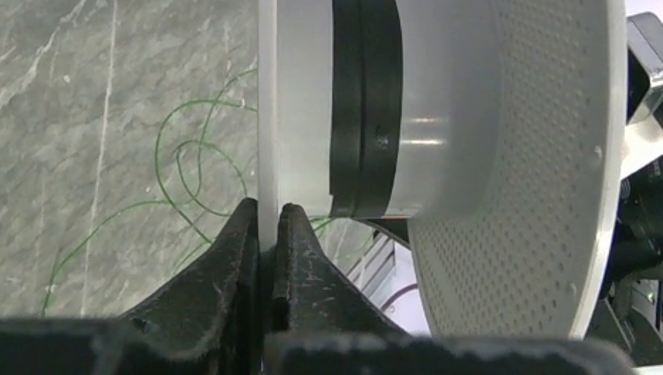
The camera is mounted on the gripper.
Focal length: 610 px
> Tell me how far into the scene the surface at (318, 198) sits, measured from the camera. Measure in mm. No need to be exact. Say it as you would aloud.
one hundred seventy-five millimetres
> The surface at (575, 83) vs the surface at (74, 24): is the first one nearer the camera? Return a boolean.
true
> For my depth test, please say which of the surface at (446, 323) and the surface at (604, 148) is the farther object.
the surface at (446, 323)
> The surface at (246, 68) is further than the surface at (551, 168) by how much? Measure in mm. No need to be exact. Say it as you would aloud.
three hundred ninety-three millimetres
